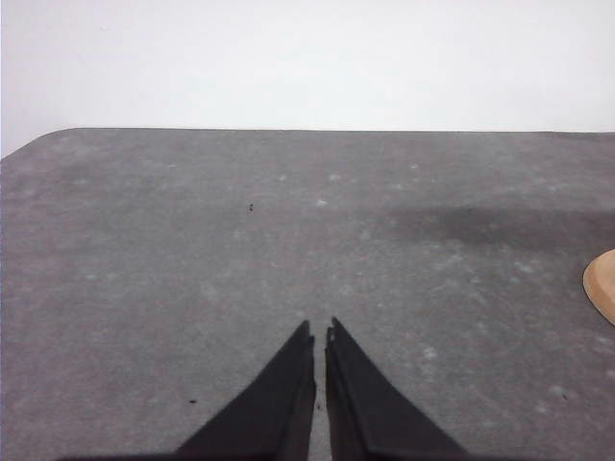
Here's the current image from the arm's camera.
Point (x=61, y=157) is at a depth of 59.5 centimetres.
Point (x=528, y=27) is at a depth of 64.7 centimetres.
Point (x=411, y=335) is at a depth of 30.5 centimetres.
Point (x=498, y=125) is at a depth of 72.4 centimetres.
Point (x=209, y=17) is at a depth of 63.5 centimetres.
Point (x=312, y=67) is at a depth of 67.2 centimetres.
